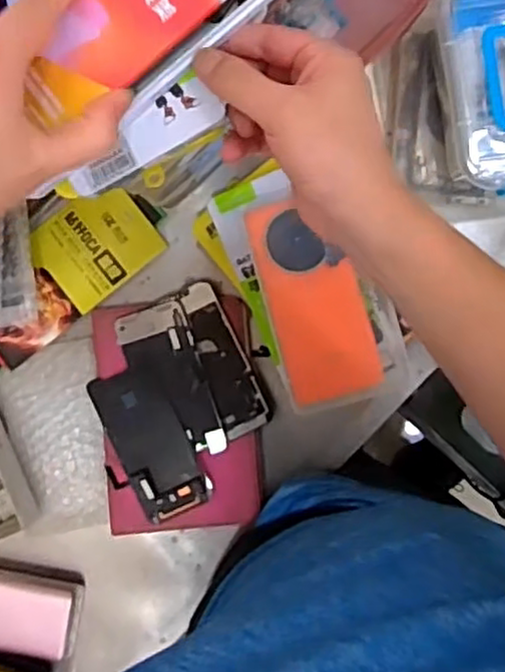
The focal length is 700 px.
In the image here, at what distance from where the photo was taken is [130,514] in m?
0.671

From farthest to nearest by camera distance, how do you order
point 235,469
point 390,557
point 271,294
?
point 235,469 → point 271,294 → point 390,557

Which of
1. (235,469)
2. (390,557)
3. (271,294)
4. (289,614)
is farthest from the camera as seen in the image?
(235,469)

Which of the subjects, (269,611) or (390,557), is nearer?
(269,611)

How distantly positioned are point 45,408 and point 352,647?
0.411 m

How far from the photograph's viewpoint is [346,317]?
0.561 m

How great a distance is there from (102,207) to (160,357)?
0.495 ft

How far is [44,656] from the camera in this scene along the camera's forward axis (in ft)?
2.242

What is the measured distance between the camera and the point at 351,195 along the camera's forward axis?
330 millimetres

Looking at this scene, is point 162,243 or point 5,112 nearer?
point 5,112

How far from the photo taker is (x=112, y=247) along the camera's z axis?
0.658 meters

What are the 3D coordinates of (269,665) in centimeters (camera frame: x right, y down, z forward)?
(0.8, 14.7, 33.9)

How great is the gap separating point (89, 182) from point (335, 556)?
0.268 m

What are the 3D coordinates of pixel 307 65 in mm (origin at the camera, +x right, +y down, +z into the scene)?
(28, -139, 341)

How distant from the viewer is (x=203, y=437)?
65.5 centimetres

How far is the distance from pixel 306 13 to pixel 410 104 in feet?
0.448

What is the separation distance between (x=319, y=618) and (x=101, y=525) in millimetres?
366

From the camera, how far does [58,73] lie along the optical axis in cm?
33.0

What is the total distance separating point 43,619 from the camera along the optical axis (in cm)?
68.4

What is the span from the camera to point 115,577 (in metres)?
0.705

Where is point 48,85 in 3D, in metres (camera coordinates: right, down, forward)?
(-0.101, -0.124, 0.333)

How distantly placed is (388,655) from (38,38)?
0.331 m

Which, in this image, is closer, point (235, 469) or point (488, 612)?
point (488, 612)
